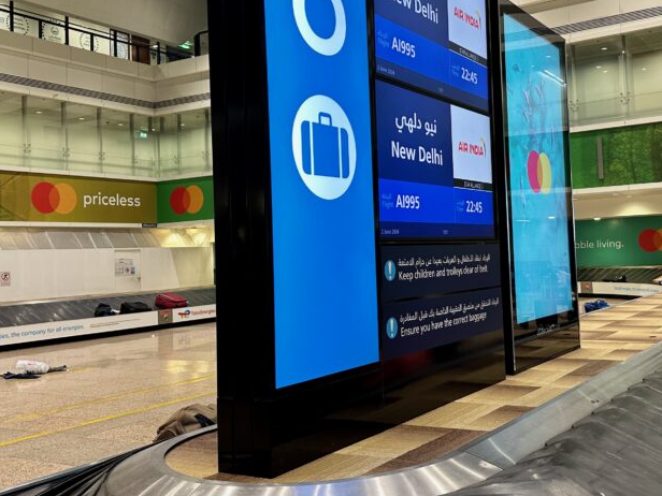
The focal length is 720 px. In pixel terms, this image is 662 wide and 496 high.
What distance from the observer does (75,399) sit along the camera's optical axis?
31.8ft

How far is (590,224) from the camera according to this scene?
2370 centimetres

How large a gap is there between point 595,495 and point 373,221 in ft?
4.67

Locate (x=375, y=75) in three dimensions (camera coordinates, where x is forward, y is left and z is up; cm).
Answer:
(322, -20, 79)

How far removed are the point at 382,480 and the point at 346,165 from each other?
1.28 meters

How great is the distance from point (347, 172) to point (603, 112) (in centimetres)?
1939

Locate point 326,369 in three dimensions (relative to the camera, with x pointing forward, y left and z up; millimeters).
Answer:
(2874, 13, -477)

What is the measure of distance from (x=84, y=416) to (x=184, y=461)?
20.4 ft

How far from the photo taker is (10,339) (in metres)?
16.8

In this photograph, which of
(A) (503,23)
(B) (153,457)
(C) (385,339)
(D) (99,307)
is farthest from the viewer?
(D) (99,307)

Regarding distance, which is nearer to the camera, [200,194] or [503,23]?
[503,23]

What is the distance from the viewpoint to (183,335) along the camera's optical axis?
712 inches

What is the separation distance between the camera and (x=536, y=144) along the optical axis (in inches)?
203

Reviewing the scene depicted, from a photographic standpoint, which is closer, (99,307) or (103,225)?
(99,307)

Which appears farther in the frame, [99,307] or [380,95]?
[99,307]

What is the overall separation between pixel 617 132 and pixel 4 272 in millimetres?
17915

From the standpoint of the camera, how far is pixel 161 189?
89.1 ft

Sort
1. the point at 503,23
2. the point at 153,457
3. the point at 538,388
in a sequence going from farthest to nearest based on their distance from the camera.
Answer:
the point at 503,23
the point at 538,388
the point at 153,457

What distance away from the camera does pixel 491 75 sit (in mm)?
4477

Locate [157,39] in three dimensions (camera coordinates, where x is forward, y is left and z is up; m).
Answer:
(25.63, 6.04, 7.37)

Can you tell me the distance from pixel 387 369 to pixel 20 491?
151 centimetres

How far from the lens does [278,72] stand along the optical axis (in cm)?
267

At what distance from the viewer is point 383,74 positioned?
329 cm
